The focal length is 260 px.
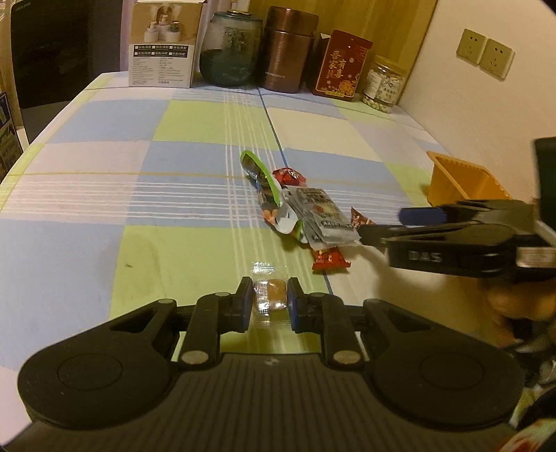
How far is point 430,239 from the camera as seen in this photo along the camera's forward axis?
147 millimetres

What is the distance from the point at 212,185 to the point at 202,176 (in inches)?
0.70

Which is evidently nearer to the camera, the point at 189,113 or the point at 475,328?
the point at 475,328

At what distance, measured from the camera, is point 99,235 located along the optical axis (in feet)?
0.635

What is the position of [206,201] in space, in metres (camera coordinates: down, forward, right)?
(-0.018, 0.250, -0.063)

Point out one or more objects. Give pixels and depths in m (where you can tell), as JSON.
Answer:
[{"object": "red box", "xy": [340, 66], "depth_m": 0.501}, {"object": "checked tablecloth", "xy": [104, 194], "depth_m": 0.226}, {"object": "clear-wrapped amber candy", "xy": [274, 296]}]

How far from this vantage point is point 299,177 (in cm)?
29.5

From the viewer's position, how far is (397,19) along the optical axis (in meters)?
0.483

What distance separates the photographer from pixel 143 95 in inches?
15.68

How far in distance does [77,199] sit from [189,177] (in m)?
0.127

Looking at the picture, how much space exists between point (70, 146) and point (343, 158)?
394 mm

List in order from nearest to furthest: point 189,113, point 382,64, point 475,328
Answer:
point 475,328 < point 189,113 < point 382,64

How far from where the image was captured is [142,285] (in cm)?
17.5

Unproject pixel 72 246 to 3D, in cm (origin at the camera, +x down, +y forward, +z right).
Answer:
(2.3, 17.8, -17.2)

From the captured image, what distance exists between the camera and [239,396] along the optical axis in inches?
1.85

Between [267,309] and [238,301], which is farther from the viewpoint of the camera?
[267,309]

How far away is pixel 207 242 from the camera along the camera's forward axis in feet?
0.716

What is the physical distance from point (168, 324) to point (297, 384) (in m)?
0.053
